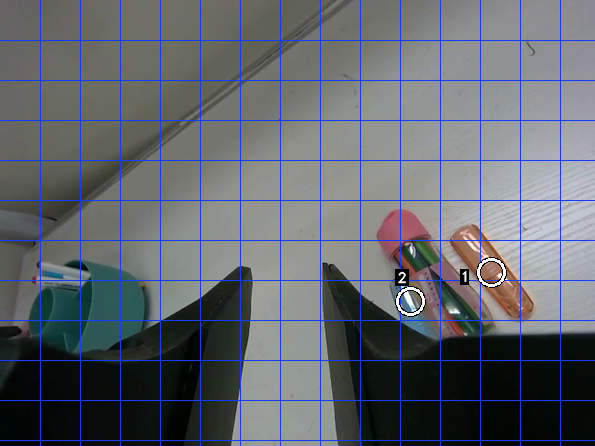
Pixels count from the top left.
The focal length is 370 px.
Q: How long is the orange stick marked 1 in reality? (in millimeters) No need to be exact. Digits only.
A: 87
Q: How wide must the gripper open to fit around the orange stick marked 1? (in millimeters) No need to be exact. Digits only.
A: 23
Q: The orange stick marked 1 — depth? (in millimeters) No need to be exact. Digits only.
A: 296
